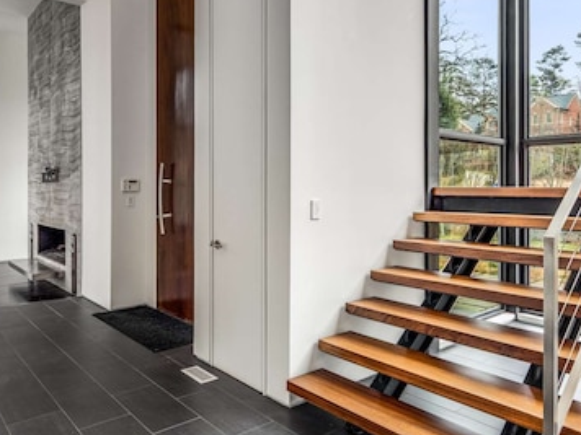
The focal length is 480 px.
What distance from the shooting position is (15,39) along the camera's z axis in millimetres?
8898

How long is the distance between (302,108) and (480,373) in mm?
1731

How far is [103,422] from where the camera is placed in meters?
2.68

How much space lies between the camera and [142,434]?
8.44 ft

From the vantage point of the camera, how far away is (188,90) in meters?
4.45

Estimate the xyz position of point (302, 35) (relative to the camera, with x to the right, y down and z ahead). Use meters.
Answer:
(0.07, -1.09, 2.83)

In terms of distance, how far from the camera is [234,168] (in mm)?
3271

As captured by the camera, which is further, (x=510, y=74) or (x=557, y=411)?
(x=510, y=74)

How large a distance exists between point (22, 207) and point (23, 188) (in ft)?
1.28

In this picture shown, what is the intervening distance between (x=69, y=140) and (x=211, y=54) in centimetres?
336

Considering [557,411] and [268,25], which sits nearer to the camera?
[557,411]

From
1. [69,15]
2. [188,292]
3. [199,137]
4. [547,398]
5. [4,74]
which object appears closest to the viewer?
[547,398]

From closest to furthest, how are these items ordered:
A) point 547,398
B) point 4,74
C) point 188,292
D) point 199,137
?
point 547,398, point 199,137, point 188,292, point 4,74

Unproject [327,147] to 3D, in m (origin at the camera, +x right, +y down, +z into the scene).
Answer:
(0.22, -0.45, 3.05)

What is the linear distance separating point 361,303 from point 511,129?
2.93 m

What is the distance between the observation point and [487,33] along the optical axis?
4.81 metres

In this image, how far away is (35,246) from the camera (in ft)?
23.9

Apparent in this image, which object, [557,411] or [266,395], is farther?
[266,395]

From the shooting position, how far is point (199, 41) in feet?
11.5

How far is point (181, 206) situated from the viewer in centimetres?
462

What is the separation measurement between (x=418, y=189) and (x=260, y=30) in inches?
69.7

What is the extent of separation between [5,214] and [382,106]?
27.1 feet

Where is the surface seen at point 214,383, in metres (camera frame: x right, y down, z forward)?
(-0.51, 1.10, 3.24)
